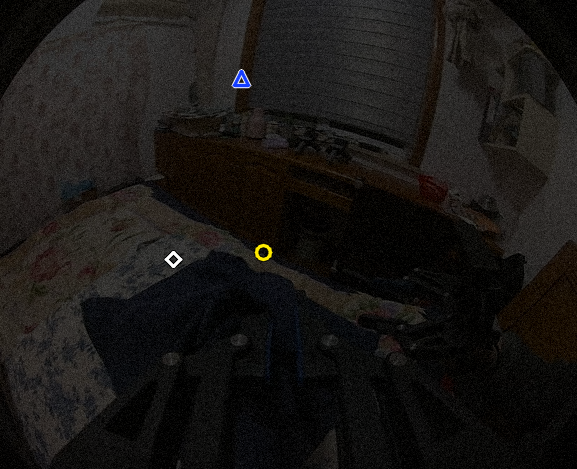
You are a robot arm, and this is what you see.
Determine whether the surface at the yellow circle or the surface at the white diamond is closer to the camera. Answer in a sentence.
Of the surface at the yellow circle and the surface at the white diamond, the shallower in depth is the surface at the white diamond.
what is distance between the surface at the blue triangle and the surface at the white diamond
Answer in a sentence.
A string stretched from the surface at the blue triangle to the surface at the white diamond would measure 175.3cm.
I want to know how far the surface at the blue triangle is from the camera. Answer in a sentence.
In this image, the depth of the surface at the blue triangle is roughly 145.6cm.
